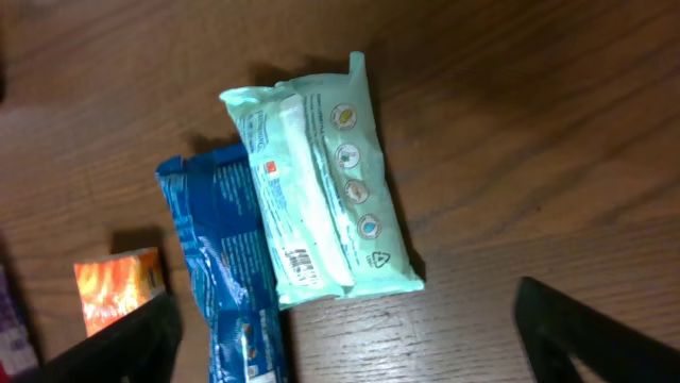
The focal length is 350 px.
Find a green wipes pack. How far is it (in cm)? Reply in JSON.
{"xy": [305, 122], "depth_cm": 16.5}
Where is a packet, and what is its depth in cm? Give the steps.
Pixel: (206, 182)
Opposite edges: (192, 278), (269, 260)
Apparent span = sqrt((269 - 192)**2 + (278 - 260)**2) = 79 px
Real span ~ 4.7 cm
Distance from the camera = focal length * real span / apparent span = 350 * 4.7 / 79 = 20.8 cm
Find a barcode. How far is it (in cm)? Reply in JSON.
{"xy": [299, 259], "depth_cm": 18.6}
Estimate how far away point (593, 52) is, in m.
0.15
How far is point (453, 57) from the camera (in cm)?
17.4
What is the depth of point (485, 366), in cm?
18.1
